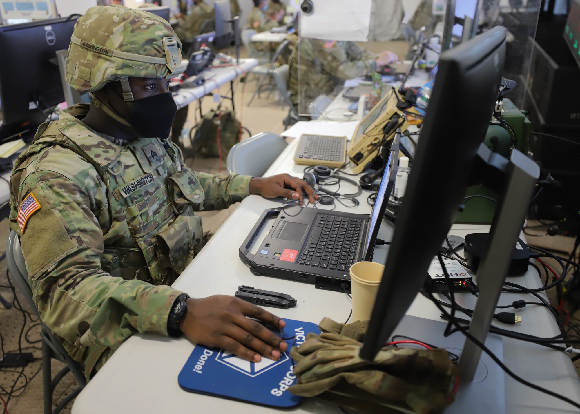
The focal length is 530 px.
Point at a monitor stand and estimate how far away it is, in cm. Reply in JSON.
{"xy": [484, 374], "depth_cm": 80.4}
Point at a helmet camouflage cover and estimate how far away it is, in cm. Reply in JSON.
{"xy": [120, 47], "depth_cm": 109.3}
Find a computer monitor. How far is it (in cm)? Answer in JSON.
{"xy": [439, 175], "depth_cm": 57.6}
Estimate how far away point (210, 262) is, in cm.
112.4
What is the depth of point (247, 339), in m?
0.853
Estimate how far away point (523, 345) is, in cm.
89.2
